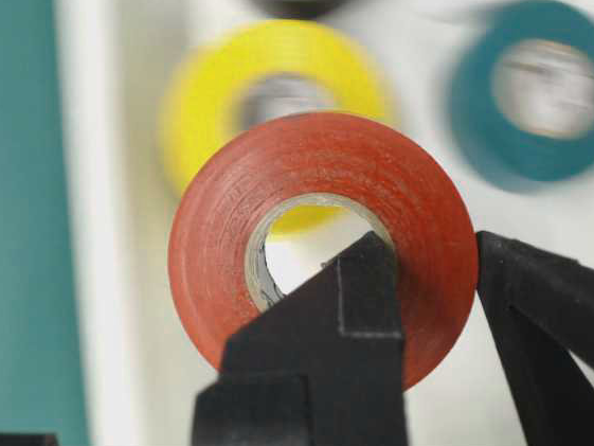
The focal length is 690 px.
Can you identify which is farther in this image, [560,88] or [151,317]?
[560,88]

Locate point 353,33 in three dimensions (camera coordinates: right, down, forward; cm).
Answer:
(2.1, -7.2, 26.3)

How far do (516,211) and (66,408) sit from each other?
176 mm

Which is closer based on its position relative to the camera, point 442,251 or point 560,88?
point 442,251

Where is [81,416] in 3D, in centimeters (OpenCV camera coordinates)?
(-7.1, 6.4, 22.6)

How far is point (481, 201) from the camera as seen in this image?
0.851 ft

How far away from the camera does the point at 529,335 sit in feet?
0.462

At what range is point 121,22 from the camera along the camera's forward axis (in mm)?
231

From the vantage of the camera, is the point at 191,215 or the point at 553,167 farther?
the point at 553,167

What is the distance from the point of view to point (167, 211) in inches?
9.32

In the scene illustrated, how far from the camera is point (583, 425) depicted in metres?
0.129

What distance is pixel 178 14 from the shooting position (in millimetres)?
253

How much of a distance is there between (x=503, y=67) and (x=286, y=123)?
0.131m

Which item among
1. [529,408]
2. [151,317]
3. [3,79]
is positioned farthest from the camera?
[3,79]

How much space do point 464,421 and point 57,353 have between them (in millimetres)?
143

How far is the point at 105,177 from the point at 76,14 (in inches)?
2.02

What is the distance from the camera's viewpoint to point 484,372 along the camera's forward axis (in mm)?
249

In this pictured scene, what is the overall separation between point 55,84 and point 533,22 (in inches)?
6.90

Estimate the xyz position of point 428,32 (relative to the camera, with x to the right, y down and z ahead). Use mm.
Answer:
(51, -74, 268)

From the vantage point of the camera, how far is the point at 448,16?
27.0cm

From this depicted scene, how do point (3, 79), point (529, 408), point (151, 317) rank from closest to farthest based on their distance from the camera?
1. point (529, 408)
2. point (151, 317)
3. point (3, 79)

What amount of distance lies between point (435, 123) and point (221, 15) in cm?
9.0

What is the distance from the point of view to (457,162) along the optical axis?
25.8 centimetres
